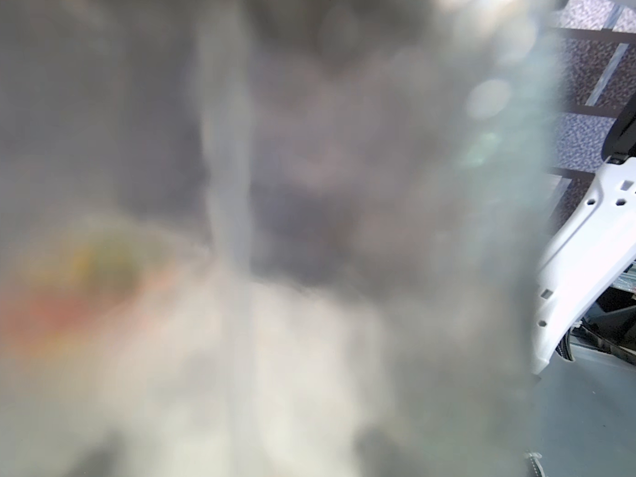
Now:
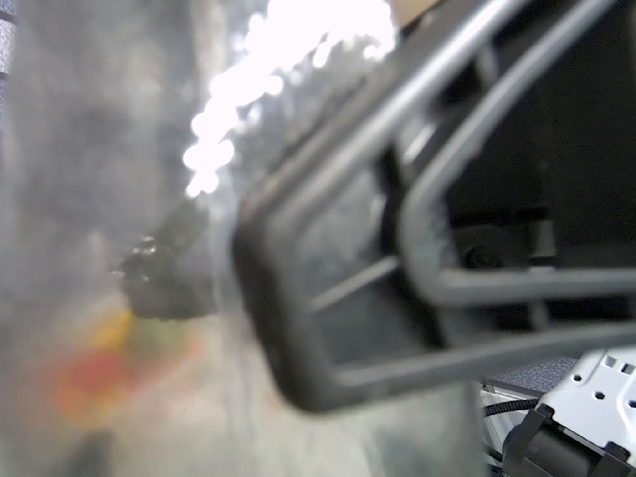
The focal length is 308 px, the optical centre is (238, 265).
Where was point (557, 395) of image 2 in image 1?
moved
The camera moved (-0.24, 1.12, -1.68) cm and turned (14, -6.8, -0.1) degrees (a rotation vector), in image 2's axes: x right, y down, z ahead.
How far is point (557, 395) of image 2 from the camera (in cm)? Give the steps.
Same point in image 1: it moved, so can't triangulate
Depth by eye ≈ 28.1 cm
